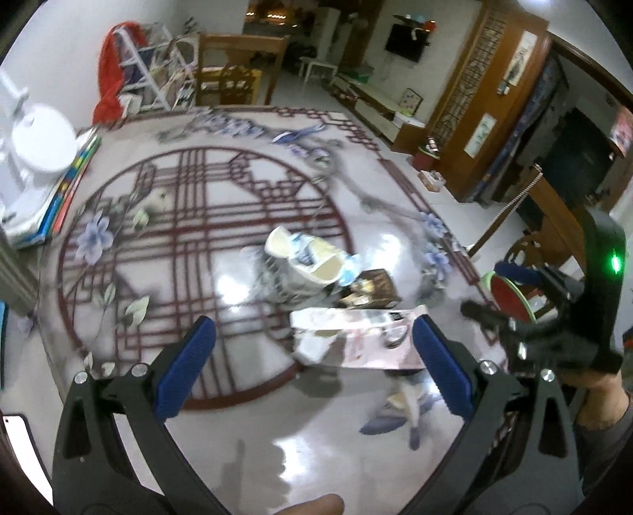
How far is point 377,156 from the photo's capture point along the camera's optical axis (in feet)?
1.804

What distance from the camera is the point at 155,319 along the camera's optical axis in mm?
207

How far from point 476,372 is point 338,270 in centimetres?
15.0

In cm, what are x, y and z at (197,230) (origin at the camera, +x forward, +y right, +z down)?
(28.9, -15.1, -2.3)

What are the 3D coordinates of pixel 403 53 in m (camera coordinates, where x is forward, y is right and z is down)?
(2.245, 1.152, -2.522)

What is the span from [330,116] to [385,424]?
0.730 m

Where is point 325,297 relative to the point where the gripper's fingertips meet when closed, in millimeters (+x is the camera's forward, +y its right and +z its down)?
(148, 13, 22)

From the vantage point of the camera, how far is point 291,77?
146.18 inches

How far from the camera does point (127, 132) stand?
0.397m

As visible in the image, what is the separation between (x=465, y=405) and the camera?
5.6 cm

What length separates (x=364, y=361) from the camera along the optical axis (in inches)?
7.73

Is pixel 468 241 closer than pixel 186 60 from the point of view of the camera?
No

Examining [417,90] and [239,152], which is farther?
[417,90]

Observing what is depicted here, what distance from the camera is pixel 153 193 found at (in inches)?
12.06

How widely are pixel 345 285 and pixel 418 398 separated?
16.1 centimetres

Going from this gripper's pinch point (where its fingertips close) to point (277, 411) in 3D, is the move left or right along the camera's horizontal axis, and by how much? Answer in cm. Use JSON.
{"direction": "left", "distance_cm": 3.4}

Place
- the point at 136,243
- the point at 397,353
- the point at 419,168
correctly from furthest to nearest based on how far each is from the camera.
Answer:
the point at 419,168 > the point at 136,243 > the point at 397,353

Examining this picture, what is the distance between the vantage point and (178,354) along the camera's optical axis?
7.6 centimetres

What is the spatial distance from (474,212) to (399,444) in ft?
8.602

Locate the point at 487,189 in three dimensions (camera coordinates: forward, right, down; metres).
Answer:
(2.170, 1.935, -0.665)

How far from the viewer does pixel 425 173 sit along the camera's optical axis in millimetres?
2171

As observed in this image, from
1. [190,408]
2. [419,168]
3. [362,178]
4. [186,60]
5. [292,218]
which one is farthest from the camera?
[419,168]

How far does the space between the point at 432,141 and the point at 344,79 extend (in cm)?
188.3

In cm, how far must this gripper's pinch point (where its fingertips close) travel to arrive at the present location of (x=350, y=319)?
12.6

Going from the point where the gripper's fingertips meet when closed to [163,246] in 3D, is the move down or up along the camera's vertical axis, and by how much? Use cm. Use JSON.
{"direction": "up", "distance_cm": 3.7}

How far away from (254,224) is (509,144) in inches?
102.81
